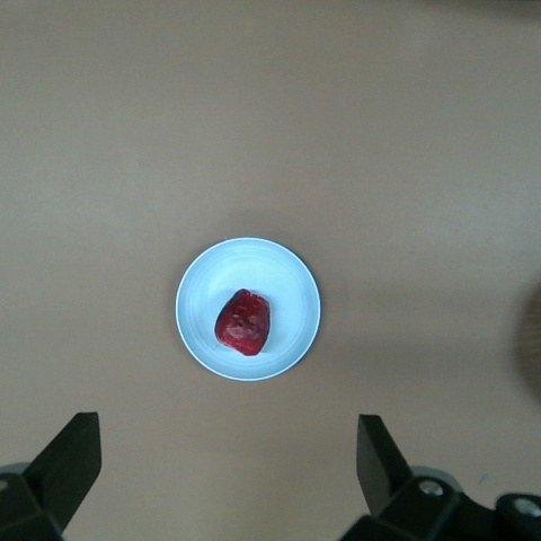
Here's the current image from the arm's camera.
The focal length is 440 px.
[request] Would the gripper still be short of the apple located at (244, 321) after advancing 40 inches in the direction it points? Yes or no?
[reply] No
